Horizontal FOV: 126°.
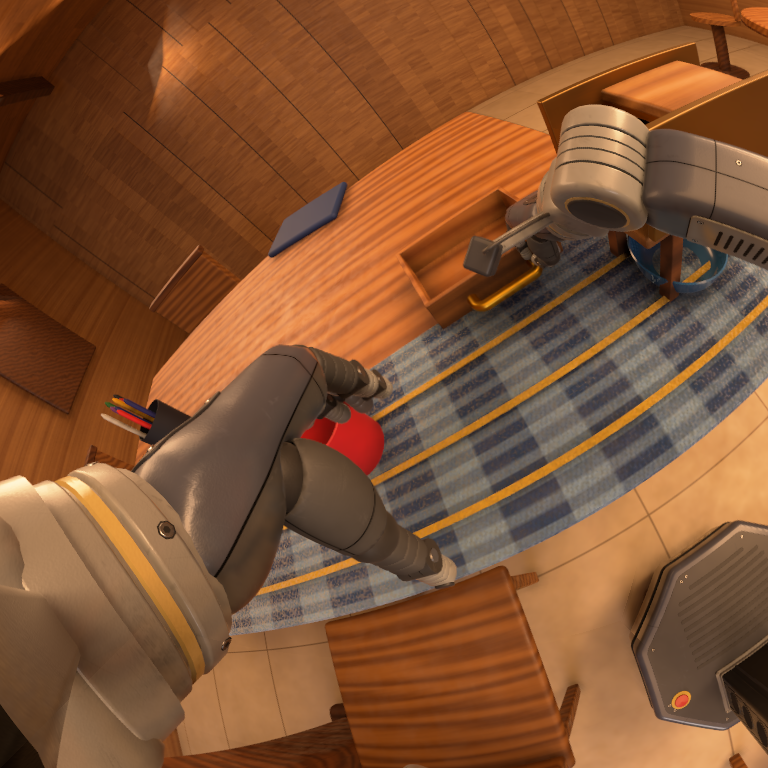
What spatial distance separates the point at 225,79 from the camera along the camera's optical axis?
1.968 m

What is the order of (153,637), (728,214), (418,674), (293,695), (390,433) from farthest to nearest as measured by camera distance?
(293,695)
(418,674)
(390,433)
(728,214)
(153,637)

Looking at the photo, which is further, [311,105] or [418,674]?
[311,105]

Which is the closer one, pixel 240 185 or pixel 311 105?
pixel 311 105

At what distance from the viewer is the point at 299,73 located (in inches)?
83.41

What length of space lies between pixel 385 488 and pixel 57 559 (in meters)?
0.421

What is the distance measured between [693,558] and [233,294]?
5.153 ft

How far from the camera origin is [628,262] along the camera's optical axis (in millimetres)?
370

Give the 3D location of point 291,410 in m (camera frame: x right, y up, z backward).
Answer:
(-0.029, -0.008, -0.107)

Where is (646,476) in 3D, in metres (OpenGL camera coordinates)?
(0.256, -0.090, -0.267)

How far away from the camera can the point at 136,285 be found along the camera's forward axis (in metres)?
3.130

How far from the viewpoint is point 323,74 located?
2.176 meters

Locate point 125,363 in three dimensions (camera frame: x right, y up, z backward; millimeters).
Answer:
(-2509, 199, -2757)

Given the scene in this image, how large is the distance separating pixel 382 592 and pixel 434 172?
2.938ft

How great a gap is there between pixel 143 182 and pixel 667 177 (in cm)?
378.8

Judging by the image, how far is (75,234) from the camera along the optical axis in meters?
2.423

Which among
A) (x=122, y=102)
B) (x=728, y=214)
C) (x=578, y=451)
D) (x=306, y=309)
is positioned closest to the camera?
(x=728, y=214)

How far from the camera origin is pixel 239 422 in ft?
0.288

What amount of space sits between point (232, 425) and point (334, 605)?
1.354 feet

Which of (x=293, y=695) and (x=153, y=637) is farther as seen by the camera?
(x=293, y=695)

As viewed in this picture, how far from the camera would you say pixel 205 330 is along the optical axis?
1172 mm

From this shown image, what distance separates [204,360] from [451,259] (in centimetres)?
85.5

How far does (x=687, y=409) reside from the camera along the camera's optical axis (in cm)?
26.4
